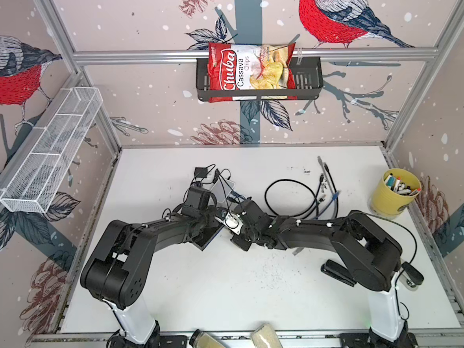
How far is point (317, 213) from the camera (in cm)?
102.4
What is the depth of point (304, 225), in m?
0.634
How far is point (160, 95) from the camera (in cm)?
111.5
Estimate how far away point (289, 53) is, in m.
0.894
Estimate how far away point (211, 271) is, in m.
0.897
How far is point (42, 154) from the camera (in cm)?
76.9
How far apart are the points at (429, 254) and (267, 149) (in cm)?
70.8
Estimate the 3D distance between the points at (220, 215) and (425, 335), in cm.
64.6
